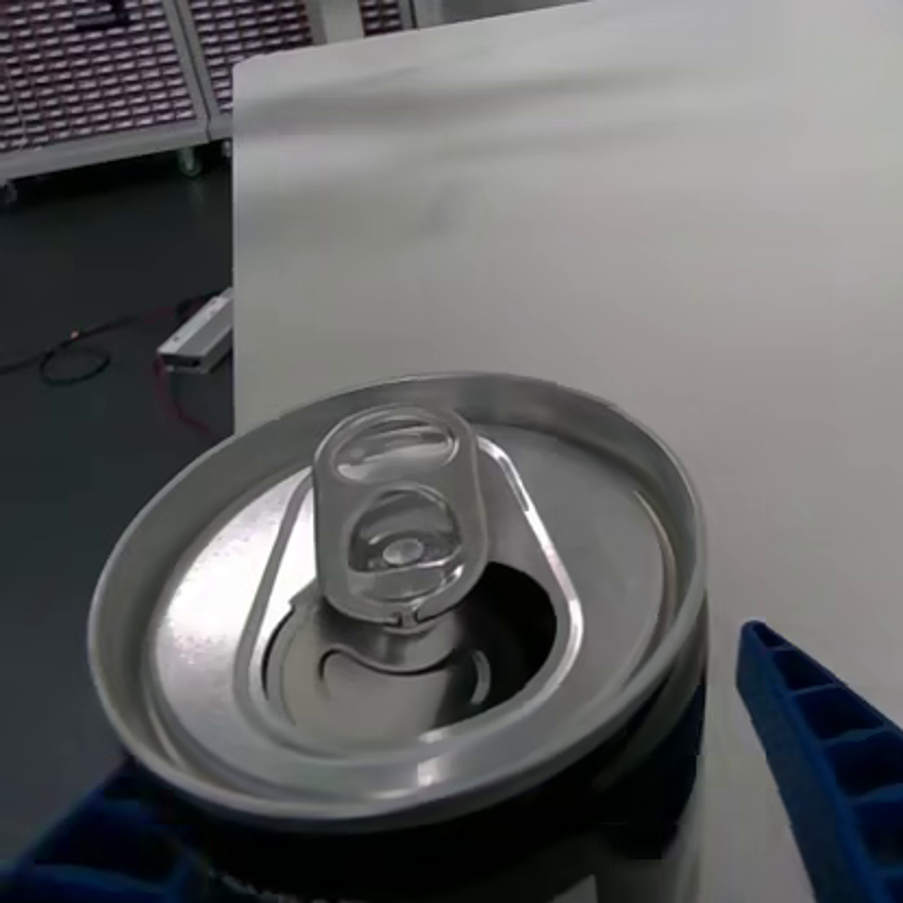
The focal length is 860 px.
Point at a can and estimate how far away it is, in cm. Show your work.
Location: (436, 727)
Opposite edges: (120, 738), (699, 738)
Size in the image = 699 - 120 = 579 px
Physical size ~ 4.6 cm
Depth = focal length * physical size / size in the image = 860 * 4.6 / 579 = 6.8 cm
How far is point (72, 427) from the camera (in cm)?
191.3
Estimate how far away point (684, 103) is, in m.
0.547
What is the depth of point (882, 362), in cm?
27.5
